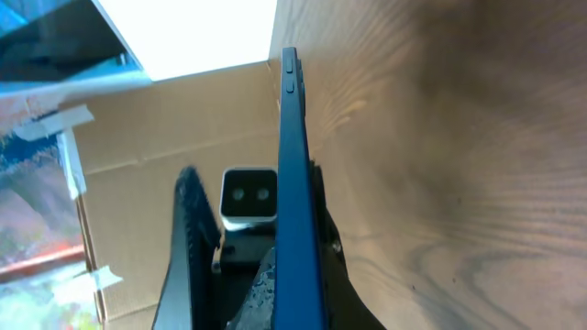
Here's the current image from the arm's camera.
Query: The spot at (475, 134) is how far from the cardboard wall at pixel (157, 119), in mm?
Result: roughly 778 mm
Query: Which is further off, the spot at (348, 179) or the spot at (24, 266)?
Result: The spot at (24, 266), by depth.
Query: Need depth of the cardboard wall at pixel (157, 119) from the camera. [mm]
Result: Looks like 812 mm.
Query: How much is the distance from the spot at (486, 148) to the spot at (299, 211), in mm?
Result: About 212 mm.
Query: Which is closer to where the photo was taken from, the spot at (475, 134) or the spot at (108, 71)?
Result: The spot at (475, 134).
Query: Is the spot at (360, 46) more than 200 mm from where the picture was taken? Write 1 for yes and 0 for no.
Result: 1
